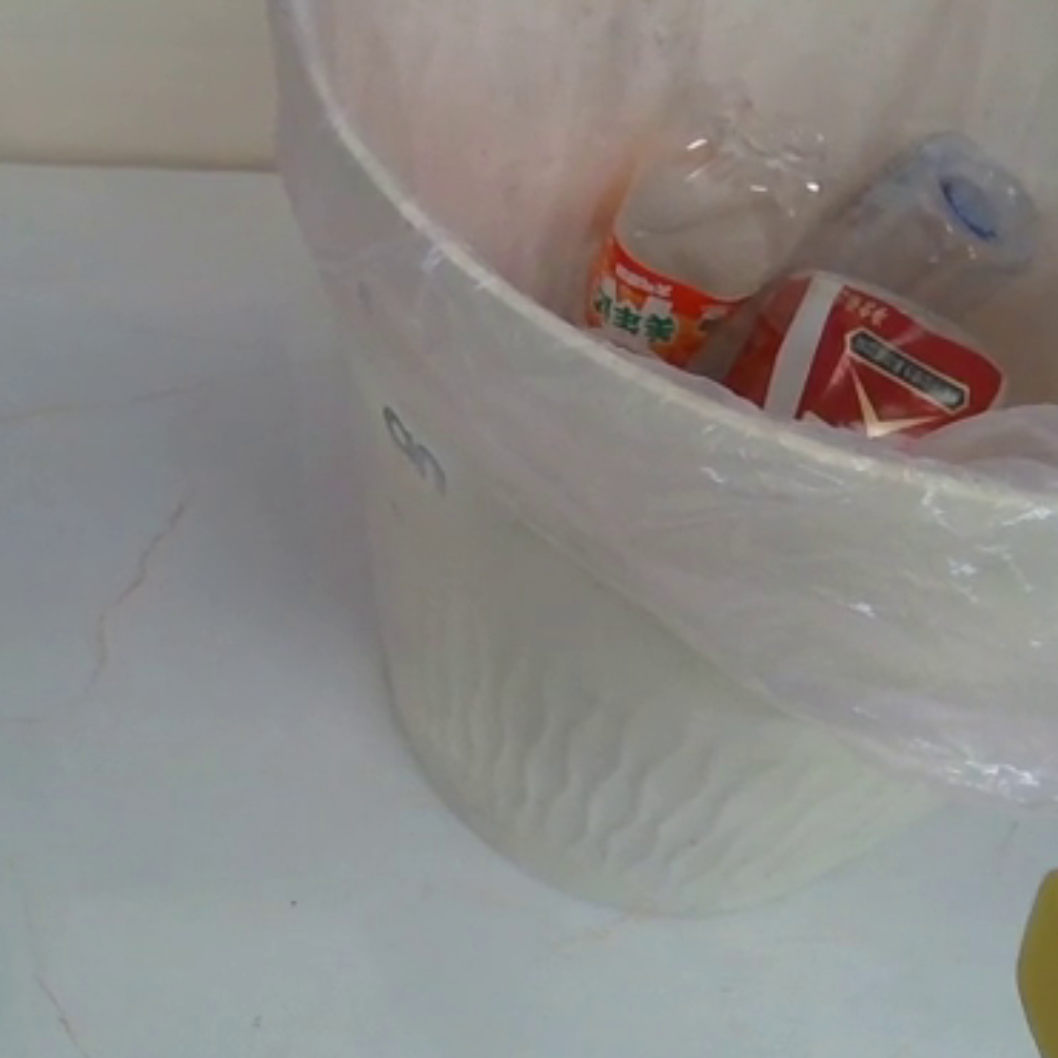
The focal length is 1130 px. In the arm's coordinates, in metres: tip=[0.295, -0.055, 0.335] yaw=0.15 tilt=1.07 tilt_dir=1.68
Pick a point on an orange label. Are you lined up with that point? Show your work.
Orange label: at (637, 306)
Spot straight below the gripper: below the picture
Error right in the picture ≈ 0.073 m
Error up in the picture ≈ 0.255 m
Picture right, in the arm's axes = (cos(yaw), sin(yaw)) = (cos(0.15), sin(0.15)) = (0.989, 0.149)
Picture up, in the arm's axes = (-sin(yaw), cos(yaw)) = (-0.149, 0.989)
Move = error right × picture right + error up × picture up = 0.073 × (0.989, 0.149) + 0.255 × (-0.149, 0.989) = (0.034, 0.263) m
New position = tip + move = (0.295, -0.055) + (0.034, 0.263) = (0.329, 0.208) m
Length of the move = √(0.034² + 0.263²) = 0.265 m
Lined up (within 0.02 m)? 0.265 ≥ 0.02, so no
